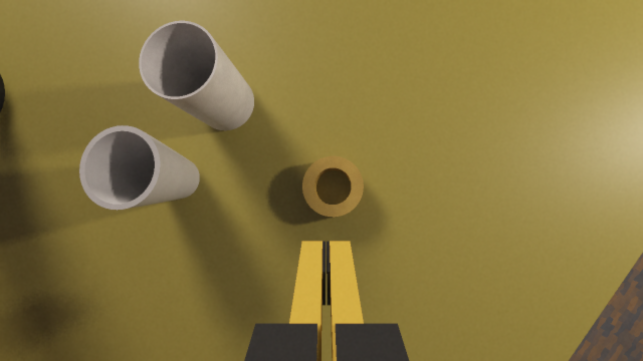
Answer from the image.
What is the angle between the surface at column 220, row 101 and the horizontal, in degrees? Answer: 89
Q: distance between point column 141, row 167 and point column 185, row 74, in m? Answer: 0.090
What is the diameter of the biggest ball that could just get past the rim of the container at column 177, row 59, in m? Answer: 0.054
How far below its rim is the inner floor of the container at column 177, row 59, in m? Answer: 0.083
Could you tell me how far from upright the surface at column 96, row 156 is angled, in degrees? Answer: 6
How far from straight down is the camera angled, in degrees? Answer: 7
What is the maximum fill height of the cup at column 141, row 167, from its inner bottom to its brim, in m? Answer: 0.077
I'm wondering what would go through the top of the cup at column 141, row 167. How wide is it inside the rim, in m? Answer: 0.052
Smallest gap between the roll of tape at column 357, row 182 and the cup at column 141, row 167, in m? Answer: 0.099
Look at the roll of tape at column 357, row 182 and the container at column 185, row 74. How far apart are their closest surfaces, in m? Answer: 0.079
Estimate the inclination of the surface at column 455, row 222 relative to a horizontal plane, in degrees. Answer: 0
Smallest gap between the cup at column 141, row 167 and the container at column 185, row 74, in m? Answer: 0.027
